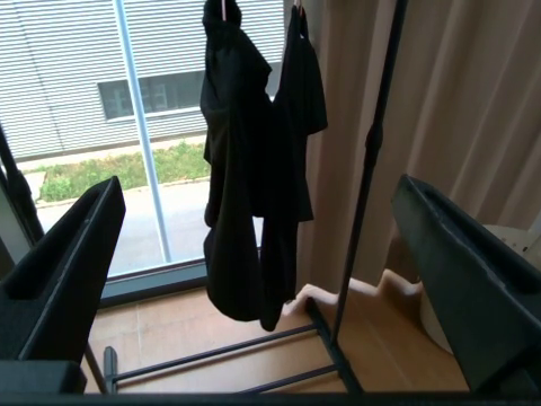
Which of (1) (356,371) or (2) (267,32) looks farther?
(1) (356,371)

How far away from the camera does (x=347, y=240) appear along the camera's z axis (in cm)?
134.0

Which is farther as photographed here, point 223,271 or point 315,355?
point 315,355

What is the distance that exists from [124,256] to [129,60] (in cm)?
78.5

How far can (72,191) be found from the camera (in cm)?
121.3

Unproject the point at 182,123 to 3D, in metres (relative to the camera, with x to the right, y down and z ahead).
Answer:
(-0.295, -0.264, 1.202)

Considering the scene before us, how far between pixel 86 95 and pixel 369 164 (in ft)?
2.695

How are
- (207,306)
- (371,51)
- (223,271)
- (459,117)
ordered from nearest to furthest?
(223,271)
(371,51)
(459,117)
(207,306)

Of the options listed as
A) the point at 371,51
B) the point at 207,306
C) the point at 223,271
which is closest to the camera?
the point at 223,271

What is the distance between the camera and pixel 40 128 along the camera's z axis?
1056 mm

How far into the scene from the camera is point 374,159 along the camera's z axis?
34.20 inches

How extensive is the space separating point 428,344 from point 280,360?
0.536 m

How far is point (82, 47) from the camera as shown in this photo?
96.2 cm

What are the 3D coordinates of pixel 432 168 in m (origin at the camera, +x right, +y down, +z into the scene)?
(0.528, -0.114, 1.272)

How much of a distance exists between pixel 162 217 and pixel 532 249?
1.309 m

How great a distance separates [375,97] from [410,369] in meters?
0.910

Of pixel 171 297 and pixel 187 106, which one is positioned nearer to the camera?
pixel 187 106

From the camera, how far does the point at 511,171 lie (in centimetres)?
140.0

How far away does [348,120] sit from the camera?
105.0 cm

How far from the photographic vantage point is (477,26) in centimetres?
101.2

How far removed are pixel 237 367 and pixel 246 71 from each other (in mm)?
1059

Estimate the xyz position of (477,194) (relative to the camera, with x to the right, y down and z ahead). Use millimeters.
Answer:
(712, -30, 1351)

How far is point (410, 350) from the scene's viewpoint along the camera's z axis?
53.10 inches
